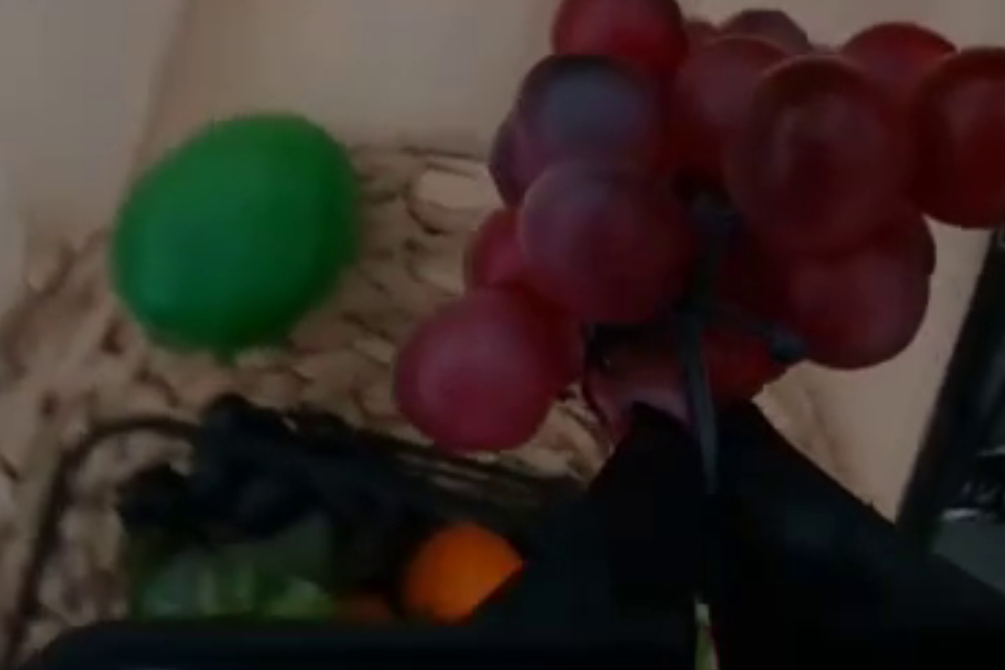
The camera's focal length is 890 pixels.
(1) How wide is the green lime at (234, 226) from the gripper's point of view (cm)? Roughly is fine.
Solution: 8 cm.
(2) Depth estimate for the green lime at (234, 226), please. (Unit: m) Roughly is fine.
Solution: 0.27 m.
